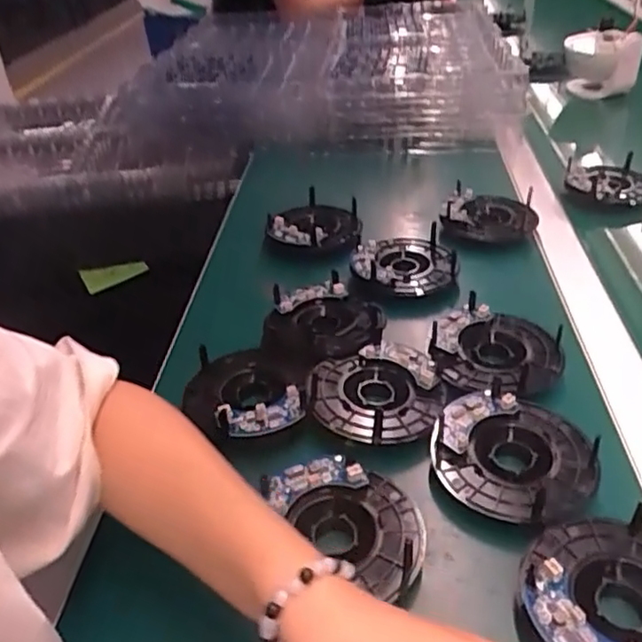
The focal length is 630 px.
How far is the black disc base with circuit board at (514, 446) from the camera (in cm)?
40.6
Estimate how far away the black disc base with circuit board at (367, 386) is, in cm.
45.2
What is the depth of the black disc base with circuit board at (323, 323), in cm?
52.5
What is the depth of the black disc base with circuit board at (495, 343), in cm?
48.6
